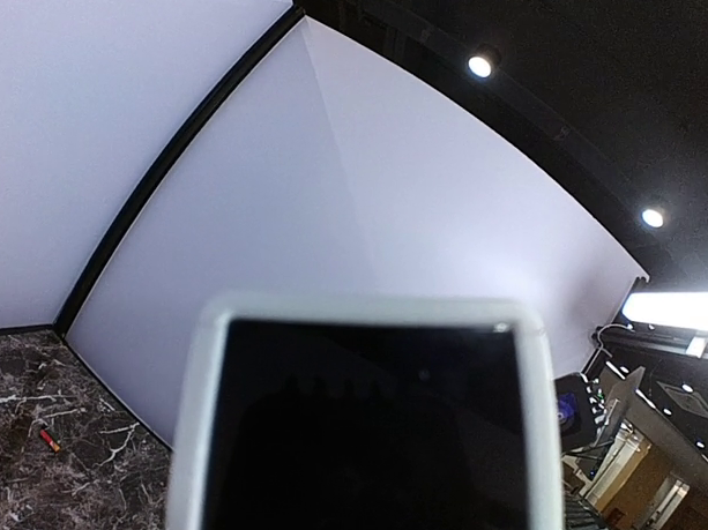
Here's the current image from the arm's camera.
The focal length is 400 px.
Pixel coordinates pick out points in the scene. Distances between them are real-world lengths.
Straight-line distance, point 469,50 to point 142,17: 2.51 m.
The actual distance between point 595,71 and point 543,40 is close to 0.38 m.
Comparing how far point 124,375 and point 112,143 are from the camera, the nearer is point 112,143.
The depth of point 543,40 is 2.04 m.
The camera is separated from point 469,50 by 2.42 m.
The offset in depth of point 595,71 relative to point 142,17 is 1.46 m.
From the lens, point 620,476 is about 4.34 m away.
